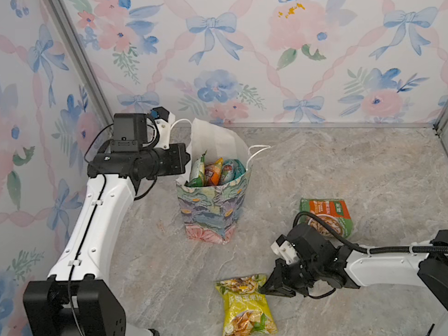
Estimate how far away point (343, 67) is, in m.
1.09
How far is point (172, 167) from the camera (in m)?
0.73
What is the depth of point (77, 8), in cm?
93.3
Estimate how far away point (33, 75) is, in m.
0.85
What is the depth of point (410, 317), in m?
0.83
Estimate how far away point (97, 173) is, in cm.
55.1
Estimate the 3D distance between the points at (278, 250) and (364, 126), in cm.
63.5
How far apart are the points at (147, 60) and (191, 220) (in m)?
0.53
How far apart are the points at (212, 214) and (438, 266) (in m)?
0.51
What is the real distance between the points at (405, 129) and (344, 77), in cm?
30.9
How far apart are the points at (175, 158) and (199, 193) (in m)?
0.10
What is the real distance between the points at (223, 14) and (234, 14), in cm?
3.2
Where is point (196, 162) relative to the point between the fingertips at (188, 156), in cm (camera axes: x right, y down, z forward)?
0.8, 1.3, 5.6
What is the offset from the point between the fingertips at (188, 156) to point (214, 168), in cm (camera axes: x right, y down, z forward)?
5.3, 2.9, 7.4
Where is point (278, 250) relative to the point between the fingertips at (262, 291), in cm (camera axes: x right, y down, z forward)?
4.0, -9.8, 0.9
